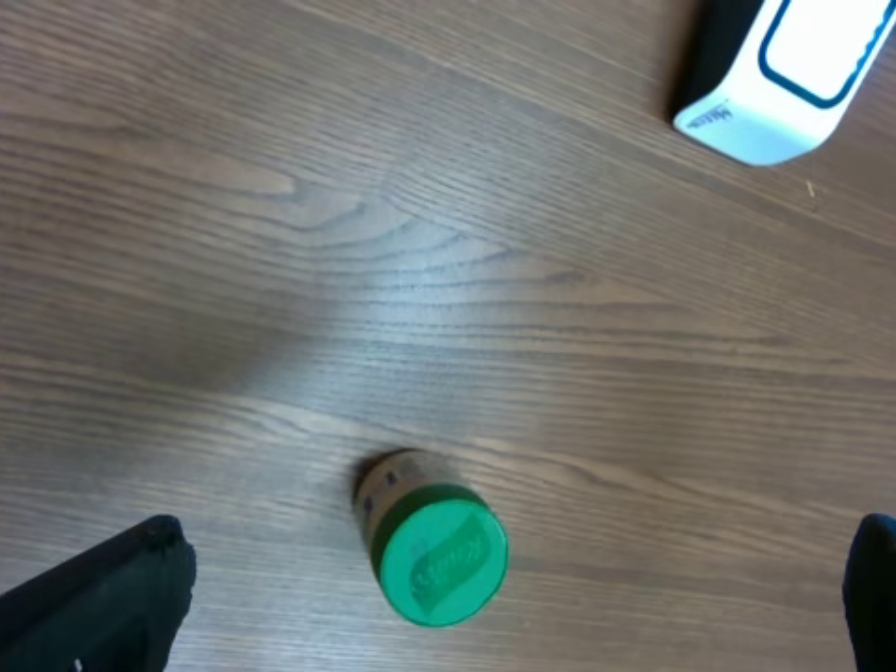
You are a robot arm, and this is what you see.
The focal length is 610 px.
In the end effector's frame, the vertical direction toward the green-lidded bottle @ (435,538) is down.
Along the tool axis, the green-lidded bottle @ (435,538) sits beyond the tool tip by 146 millimeters.
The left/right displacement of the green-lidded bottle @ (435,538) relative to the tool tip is 24 millimeters to the left.
